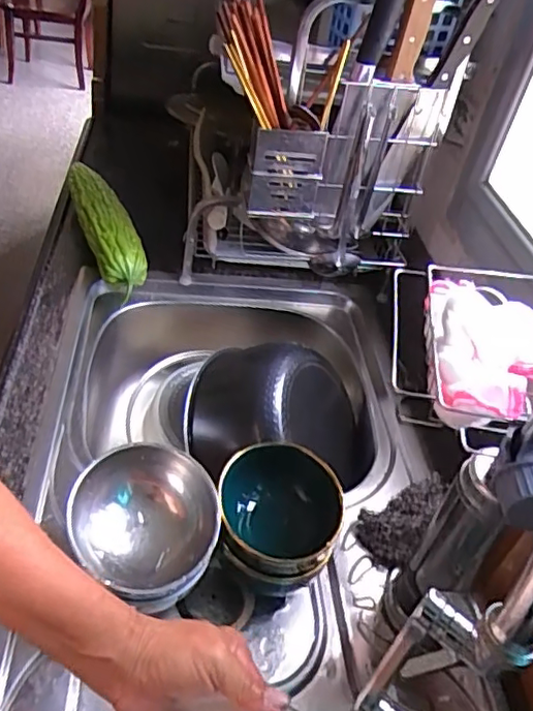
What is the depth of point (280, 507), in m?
0.486
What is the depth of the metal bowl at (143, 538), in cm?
51.0
